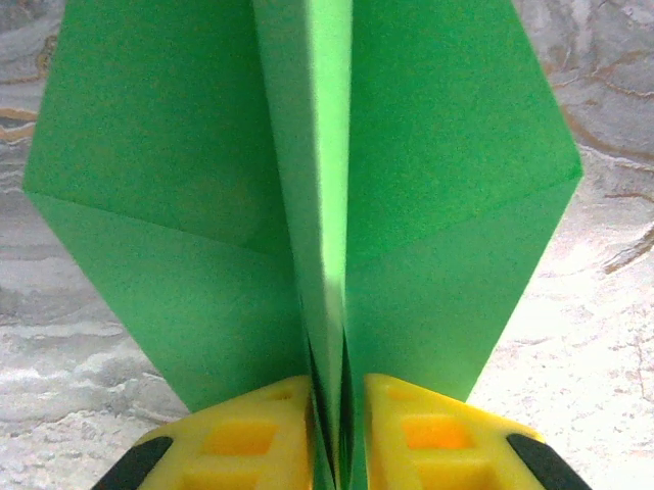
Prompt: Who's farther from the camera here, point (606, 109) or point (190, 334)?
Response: Point (606, 109)

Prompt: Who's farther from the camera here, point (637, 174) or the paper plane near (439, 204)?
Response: Point (637, 174)

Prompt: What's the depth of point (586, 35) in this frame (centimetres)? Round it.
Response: Roughly 11 cm

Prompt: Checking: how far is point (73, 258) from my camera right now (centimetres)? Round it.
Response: Roughly 9 cm

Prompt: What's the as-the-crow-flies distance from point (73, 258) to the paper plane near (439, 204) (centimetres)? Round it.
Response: Roughly 8 cm

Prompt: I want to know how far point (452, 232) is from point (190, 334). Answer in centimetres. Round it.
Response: Roughly 6 cm

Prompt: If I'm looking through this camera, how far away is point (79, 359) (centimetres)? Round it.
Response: Roughly 9 cm

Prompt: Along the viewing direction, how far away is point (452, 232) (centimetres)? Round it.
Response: Roughly 9 cm

